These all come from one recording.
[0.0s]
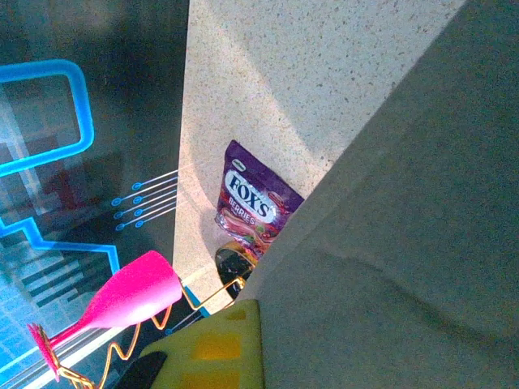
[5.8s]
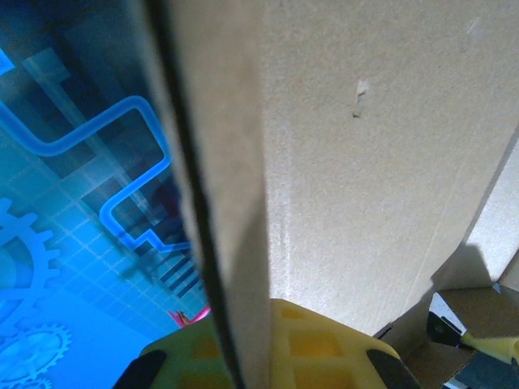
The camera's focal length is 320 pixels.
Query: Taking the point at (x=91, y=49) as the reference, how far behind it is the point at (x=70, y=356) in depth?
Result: 8.5 inches
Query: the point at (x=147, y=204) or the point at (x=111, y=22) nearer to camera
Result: The point at (x=111, y=22)
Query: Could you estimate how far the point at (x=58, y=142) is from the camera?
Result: 15.0 inches
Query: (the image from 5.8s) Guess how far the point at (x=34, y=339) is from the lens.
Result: 19.6 inches
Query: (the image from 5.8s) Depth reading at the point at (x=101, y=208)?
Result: 18.3 inches
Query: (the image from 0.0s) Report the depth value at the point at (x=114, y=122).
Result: 17.4 inches
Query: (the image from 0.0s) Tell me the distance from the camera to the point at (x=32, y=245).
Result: 18.9 inches
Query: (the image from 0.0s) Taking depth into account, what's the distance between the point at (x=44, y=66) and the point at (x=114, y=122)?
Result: 4.5 inches
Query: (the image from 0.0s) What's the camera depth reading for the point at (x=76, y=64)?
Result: 14.0 inches
